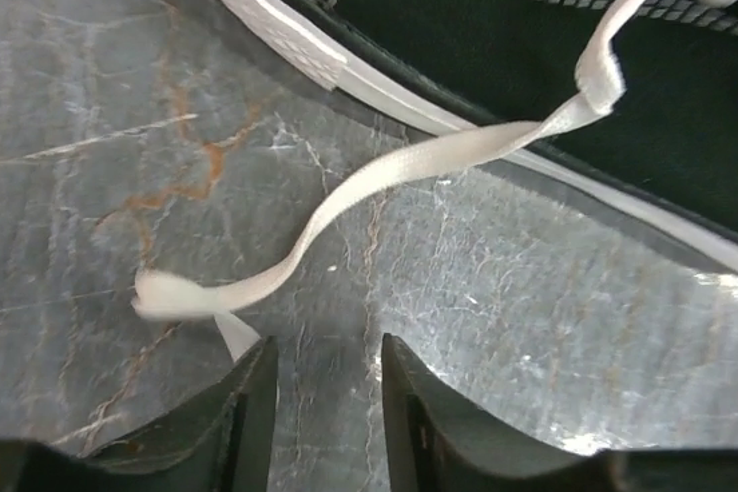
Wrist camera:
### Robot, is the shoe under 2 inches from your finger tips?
No.

